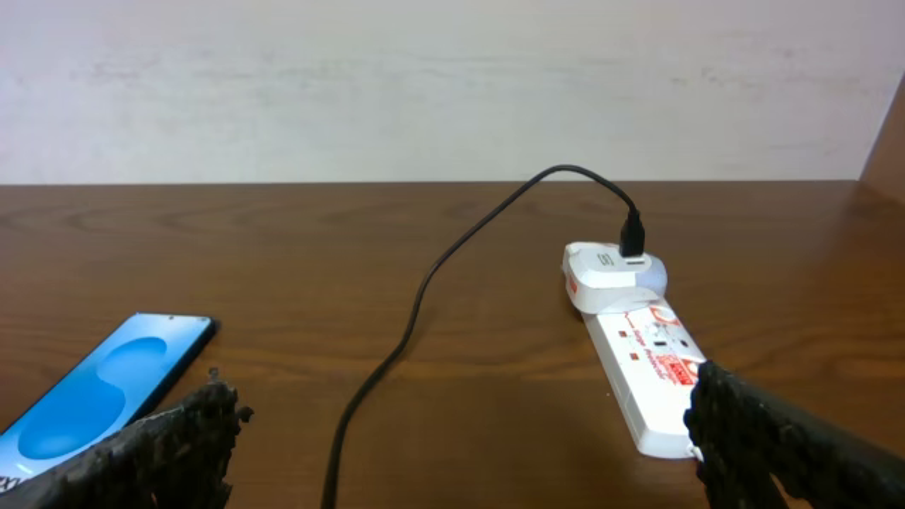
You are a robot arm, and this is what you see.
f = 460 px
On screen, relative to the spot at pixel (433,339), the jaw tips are lower.
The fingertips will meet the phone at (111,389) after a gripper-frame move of 22.5 centimeters to the left, 13.6 centimeters down and 16.3 centimeters forward.
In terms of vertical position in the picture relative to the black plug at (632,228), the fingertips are further down.
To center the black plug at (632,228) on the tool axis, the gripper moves 13.2 centimeters to the right and 5.0 centimeters down.
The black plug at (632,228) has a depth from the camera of 33.1 centimeters.
